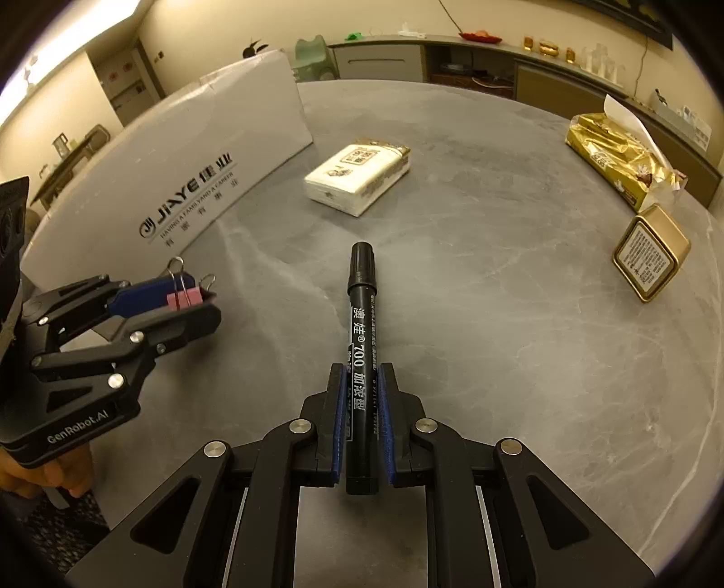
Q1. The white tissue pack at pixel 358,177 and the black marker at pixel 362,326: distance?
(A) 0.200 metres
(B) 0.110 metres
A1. B

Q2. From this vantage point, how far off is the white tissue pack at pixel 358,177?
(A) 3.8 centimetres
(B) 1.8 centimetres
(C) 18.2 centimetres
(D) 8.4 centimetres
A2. C

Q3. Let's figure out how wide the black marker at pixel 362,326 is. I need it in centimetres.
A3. 1.3 centimetres

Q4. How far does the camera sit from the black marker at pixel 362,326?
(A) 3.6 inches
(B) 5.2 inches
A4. B

